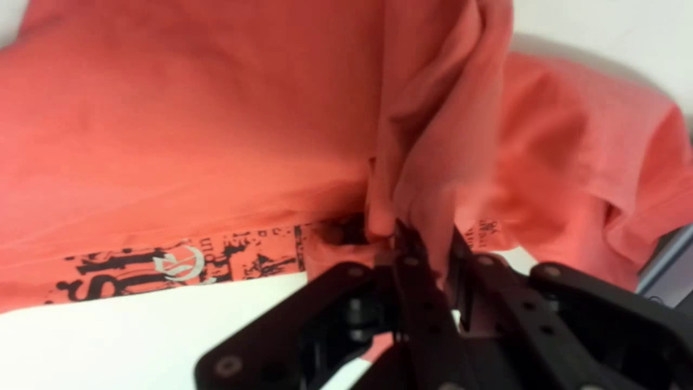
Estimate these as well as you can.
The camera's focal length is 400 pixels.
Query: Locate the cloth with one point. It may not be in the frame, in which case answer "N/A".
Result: x=189, y=124
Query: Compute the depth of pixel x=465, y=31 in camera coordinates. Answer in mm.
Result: From where the picture was taken, pixel x=465, y=31 is about 138 mm away.
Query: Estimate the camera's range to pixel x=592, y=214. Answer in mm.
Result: The camera sees pixel x=592, y=214 at a depth of 197 mm.
